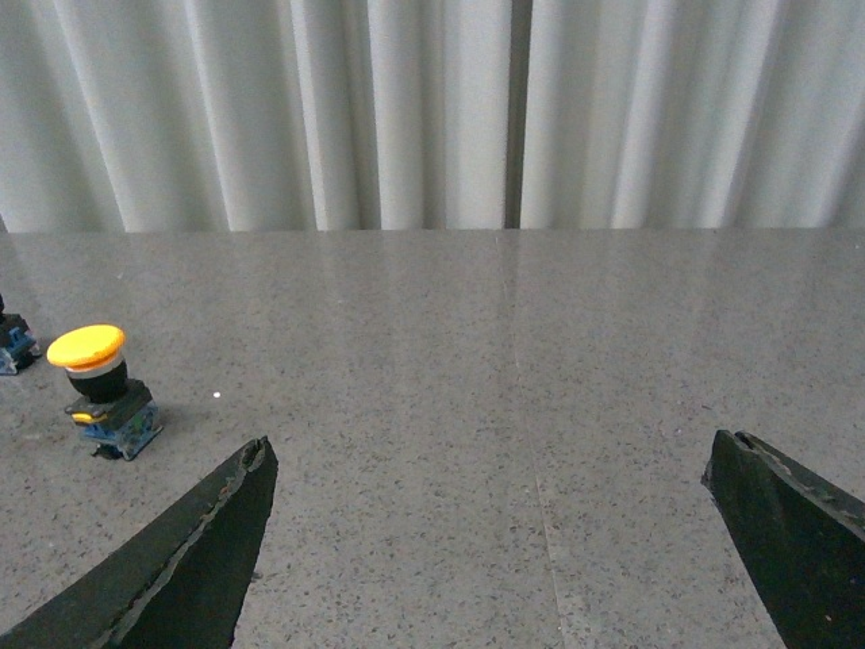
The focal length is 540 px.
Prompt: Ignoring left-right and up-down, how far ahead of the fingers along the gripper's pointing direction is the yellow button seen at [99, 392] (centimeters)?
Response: About 17.1 cm.

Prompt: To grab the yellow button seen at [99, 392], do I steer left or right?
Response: Left.

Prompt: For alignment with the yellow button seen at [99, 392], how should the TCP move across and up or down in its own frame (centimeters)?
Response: Left 20.0 cm; down 11.5 cm.

